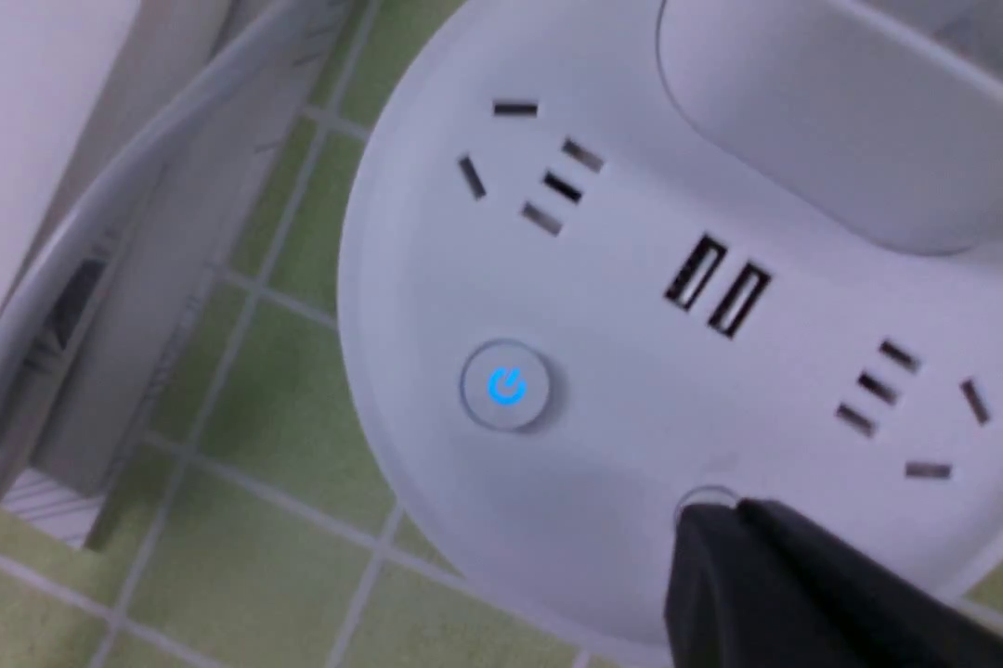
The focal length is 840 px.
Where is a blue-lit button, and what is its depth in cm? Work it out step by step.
Position in the image: (505, 374)
Opposite edges: (505, 340), (505, 430)
Apparent size = 430 - 340 = 90 px
Actual size ≈ 1.6 cm
Depth = focal length × actual size / apparent size = 840 × 1.6 / 90 = 14.9 cm
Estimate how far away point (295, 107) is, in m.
0.18
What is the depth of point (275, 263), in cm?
18.5
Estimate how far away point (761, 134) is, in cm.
13.2
